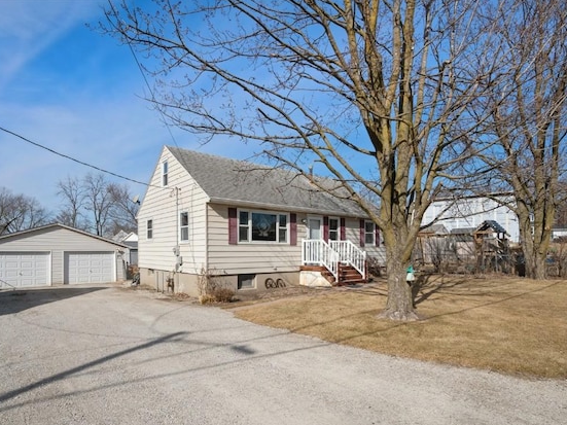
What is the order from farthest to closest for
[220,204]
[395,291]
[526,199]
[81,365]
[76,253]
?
[76,253], [526,199], [220,204], [395,291], [81,365]

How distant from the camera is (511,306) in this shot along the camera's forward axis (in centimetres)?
988

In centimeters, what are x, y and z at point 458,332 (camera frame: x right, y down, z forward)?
(318, 219, 696)

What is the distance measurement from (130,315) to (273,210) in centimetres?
692

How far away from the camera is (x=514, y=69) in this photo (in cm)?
688

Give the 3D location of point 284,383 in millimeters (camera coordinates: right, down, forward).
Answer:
(8, 2056, 4521)

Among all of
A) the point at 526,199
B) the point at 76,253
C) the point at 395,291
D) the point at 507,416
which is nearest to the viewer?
the point at 507,416

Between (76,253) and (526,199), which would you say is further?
(76,253)

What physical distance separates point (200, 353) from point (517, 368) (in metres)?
4.45

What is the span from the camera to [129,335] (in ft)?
23.3

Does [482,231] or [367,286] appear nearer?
[367,286]

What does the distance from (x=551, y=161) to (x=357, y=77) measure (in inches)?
337

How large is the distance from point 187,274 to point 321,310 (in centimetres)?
621

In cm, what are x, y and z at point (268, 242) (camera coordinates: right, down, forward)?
(-61, 116, 1459)

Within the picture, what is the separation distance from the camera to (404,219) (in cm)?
847

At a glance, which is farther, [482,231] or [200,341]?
[482,231]

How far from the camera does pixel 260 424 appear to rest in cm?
345

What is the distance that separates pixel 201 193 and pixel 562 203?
15.6 meters

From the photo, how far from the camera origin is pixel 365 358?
5.59 metres

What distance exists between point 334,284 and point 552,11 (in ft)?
33.5

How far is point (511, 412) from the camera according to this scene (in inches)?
148

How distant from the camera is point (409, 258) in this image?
817cm

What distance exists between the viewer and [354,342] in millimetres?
6513
